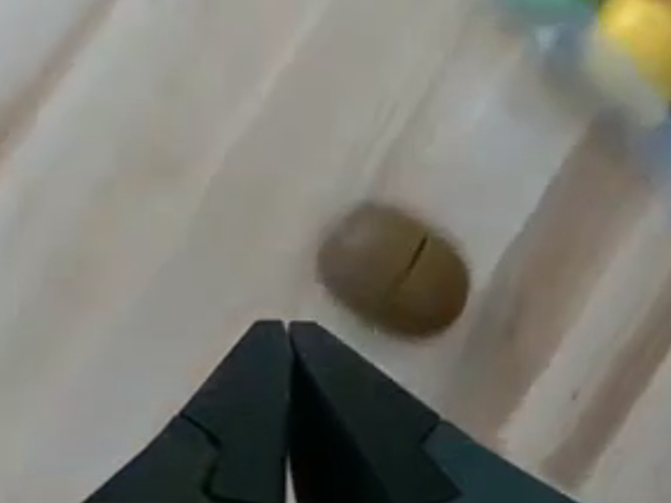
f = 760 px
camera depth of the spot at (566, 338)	0.372 m.
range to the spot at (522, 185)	0.371 m.
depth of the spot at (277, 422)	0.074 m.
